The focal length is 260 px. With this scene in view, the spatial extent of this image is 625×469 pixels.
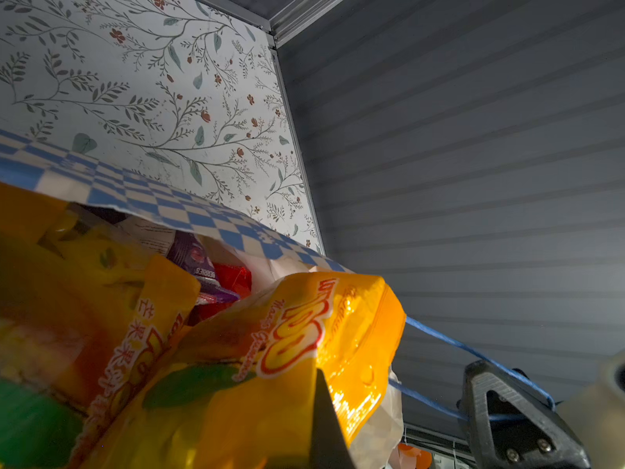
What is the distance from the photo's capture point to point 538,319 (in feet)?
1.640

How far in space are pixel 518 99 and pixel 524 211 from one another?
17.6 cm

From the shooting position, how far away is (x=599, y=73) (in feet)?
1.250

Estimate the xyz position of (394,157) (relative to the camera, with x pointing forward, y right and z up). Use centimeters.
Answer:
(56.1, 17.4, 15.2)

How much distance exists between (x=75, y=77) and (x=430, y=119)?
1.752 feet

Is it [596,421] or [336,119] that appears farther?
[336,119]

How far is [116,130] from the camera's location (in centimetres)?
30.3

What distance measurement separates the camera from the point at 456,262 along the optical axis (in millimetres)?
549

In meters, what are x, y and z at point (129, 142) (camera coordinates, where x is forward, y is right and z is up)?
(0.314, -0.221, 0.104)

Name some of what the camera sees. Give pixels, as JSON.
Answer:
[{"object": "red packet", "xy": [234, 278]}, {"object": "purple packet", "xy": [191, 256]}, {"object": "blue cord handle", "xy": [435, 333]}]

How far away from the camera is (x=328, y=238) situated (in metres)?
0.708

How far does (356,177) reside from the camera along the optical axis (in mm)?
619

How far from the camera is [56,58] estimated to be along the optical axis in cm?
26.5

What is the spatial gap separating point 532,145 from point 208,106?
20.81 inches

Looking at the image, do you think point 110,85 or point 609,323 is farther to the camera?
point 609,323

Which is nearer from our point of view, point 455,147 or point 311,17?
point 455,147

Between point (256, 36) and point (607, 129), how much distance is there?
0.600m

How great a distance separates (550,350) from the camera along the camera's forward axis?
503mm
